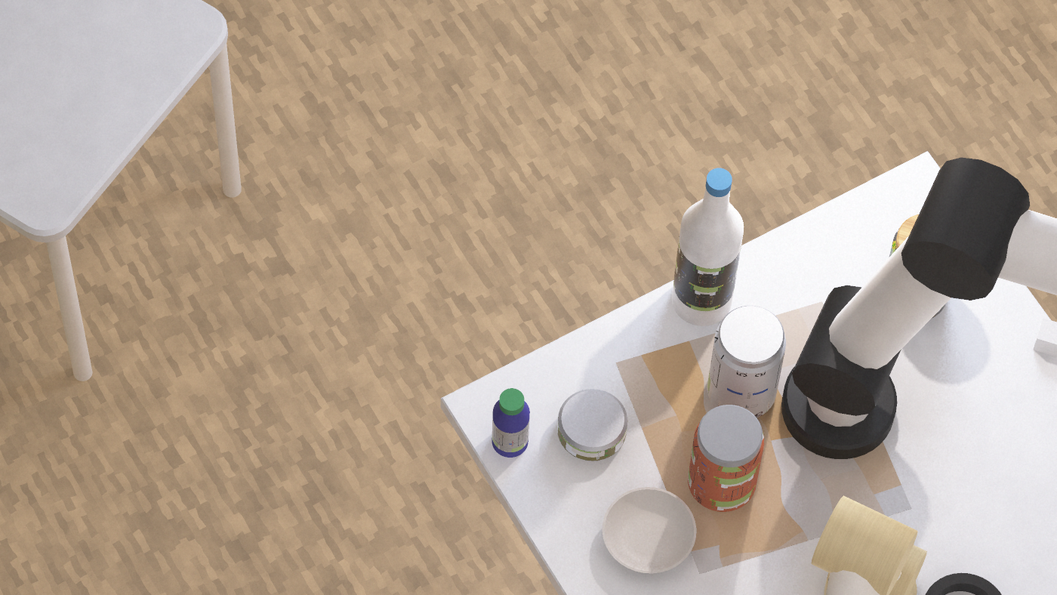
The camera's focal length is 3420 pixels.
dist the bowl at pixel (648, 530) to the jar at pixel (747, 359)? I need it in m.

0.24

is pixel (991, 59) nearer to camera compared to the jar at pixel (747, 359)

nope

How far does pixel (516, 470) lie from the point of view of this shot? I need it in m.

4.16

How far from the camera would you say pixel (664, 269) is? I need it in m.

5.19

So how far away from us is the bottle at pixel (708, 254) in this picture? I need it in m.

4.10

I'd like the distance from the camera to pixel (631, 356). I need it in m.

4.24

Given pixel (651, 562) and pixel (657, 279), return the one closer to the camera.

pixel (651, 562)

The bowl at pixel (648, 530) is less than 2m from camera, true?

nope

